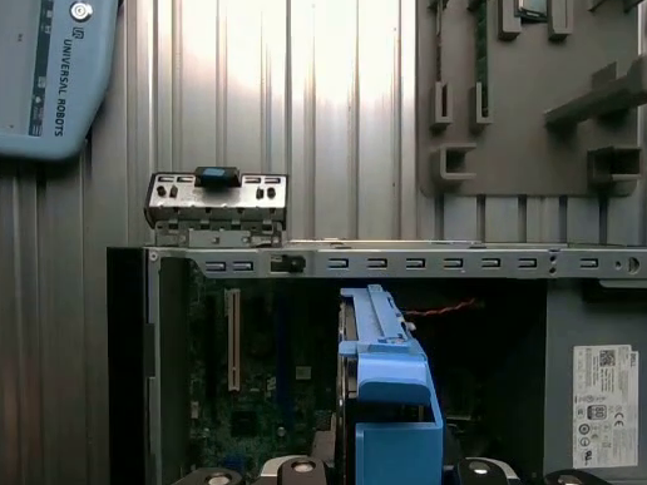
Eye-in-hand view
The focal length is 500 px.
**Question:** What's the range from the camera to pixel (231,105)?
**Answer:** 44.4 centimetres.

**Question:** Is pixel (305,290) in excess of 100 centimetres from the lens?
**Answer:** No.

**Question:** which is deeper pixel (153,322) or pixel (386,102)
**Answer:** Pixel (386,102).

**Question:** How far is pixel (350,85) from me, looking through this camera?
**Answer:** 44.5 centimetres.

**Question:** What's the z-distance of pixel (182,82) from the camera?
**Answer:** 44.3 centimetres.

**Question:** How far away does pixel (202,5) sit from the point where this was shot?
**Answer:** 44.2 centimetres.

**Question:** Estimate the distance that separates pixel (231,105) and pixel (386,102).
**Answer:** 13.9 centimetres.

